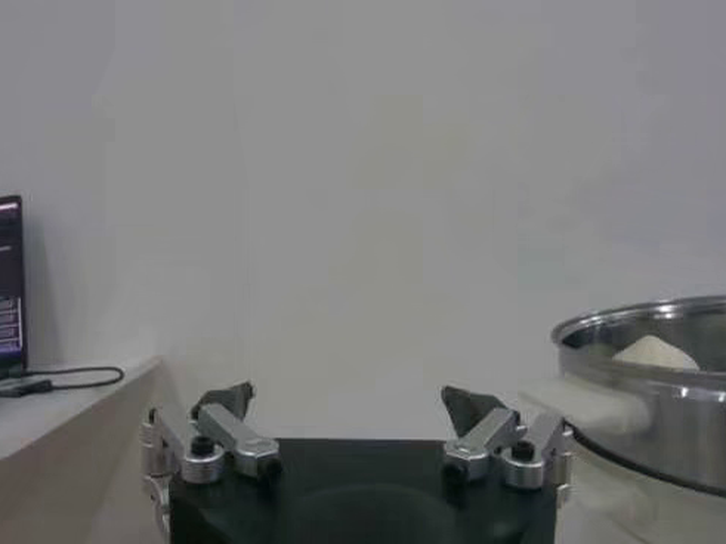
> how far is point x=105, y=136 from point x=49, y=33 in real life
Roughly 0.175 meters in a straight line.
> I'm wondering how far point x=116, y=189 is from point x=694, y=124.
roughly 0.809 meters
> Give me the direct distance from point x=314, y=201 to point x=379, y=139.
I get 0.125 meters.
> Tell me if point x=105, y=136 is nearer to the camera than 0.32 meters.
no
